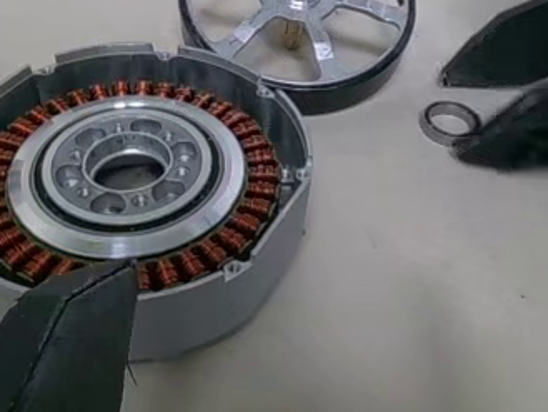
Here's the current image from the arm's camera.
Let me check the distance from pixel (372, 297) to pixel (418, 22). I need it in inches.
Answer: 4.9
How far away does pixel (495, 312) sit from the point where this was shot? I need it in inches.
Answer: 6.5
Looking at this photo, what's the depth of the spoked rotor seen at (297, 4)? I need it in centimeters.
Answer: 20.7
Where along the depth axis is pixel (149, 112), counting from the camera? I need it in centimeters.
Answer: 17.0
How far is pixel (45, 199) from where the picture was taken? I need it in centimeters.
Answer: 14.9
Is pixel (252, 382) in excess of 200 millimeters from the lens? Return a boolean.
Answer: False
